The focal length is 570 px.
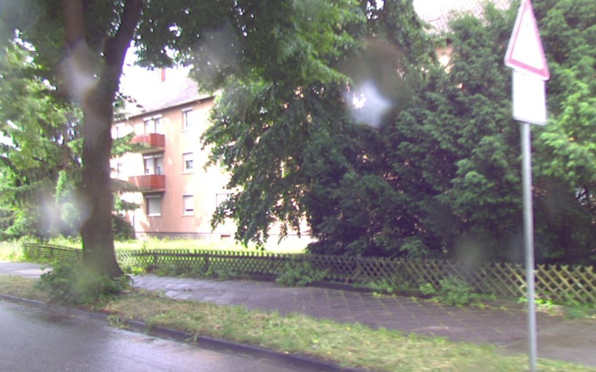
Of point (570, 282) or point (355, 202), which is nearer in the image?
point (570, 282)

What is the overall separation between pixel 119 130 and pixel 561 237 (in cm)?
3975

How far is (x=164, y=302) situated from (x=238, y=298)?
1498mm

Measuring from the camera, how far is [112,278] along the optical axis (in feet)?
35.9

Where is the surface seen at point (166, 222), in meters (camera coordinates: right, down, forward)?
(-9.05, 2.50, 39.56)

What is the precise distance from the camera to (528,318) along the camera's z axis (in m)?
8.40

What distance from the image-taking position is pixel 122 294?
10958 millimetres

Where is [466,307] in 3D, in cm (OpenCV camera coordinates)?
(283, 198, 923)

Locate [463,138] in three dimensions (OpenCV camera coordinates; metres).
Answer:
(3.06, -0.85, 10.37)

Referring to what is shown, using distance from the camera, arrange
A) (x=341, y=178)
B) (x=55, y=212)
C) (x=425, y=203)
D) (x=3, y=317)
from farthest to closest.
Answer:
(x=55, y=212), (x=341, y=178), (x=425, y=203), (x=3, y=317)

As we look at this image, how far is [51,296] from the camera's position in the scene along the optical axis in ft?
35.4

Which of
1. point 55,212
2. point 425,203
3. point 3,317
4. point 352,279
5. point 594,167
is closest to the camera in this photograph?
point 594,167

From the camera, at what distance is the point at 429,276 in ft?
33.1

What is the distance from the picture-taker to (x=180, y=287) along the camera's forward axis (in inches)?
515

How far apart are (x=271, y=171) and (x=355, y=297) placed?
6857 mm

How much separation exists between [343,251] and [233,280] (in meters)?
2.83

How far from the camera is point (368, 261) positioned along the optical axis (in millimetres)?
11214

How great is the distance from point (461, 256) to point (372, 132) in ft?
12.9

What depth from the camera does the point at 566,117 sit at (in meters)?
8.86

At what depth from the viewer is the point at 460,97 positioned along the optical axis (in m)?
12.1

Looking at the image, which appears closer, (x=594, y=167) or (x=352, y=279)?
(x=594, y=167)

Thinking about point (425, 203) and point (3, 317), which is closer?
point (3, 317)

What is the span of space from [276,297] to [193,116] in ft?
91.9
